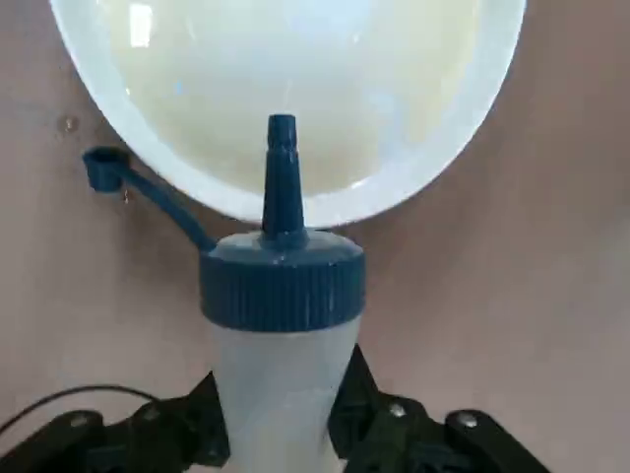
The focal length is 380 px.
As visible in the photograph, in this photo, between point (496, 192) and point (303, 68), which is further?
point (496, 192)

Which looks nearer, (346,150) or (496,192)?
(346,150)

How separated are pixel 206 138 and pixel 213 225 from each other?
4.3 centimetres

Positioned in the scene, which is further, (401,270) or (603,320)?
(603,320)

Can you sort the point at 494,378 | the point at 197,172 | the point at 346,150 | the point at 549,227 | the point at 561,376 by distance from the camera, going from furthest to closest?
the point at 561,376 → the point at 494,378 → the point at 549,227 → the point at 346,150 → the point at 197,172

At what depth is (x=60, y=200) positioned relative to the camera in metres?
0.164

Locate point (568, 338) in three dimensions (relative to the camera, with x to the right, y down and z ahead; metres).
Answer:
(0.201, 0.079, 0.304)

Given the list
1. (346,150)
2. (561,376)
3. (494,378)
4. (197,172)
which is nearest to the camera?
(197,172)

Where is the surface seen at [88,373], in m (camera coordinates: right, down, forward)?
(-0.122, 0.071, 0.200)

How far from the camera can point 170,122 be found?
15.8 centimetres

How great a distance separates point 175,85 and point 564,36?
199mm

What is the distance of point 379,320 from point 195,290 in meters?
0.114

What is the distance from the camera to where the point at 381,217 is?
0.212m

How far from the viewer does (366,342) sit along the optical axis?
245 millimetres

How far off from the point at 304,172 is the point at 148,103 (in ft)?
0.237

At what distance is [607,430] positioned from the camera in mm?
380

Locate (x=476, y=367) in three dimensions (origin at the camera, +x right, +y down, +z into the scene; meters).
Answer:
(0.120, 0.095, 0.286)

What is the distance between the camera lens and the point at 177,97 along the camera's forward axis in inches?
6.21

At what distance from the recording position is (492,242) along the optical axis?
24.2cm

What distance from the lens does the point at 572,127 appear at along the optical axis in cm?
22.4

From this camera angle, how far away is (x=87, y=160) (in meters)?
0.160

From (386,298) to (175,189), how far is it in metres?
0.137
